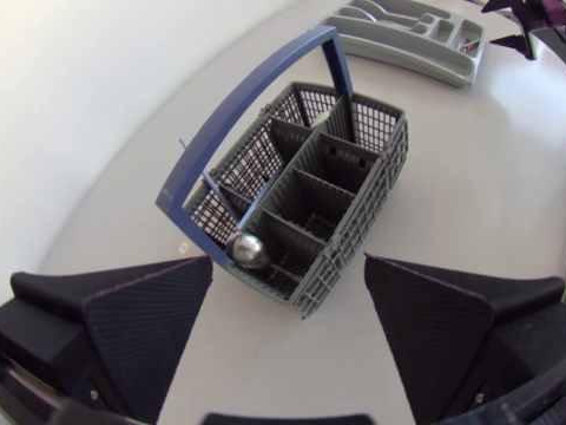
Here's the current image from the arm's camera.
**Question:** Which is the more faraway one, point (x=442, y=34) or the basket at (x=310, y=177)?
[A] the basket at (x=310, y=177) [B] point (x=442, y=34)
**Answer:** [B] point (x=442, y=34)

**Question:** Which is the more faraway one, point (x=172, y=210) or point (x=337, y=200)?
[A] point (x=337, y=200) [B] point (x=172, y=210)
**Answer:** [A] point (x=337, y=200)

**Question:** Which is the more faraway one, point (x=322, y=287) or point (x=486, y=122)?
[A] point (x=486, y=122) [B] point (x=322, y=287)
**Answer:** [A] point (x=486, y=122)

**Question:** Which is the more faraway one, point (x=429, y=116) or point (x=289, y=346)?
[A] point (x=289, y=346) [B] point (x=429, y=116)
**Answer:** [B] point (x=429, y=116)

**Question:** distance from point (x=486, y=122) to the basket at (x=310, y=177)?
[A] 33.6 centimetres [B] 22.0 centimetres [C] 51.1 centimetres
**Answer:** [A] 33.6 centimetres

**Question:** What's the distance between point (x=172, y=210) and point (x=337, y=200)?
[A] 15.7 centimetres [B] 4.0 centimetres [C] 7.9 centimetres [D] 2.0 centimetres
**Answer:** [A] 15.7 centimetres

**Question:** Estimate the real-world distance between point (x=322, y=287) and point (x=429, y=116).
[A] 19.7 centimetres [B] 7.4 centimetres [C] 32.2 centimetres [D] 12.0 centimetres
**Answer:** [C] 32.2 centimetres

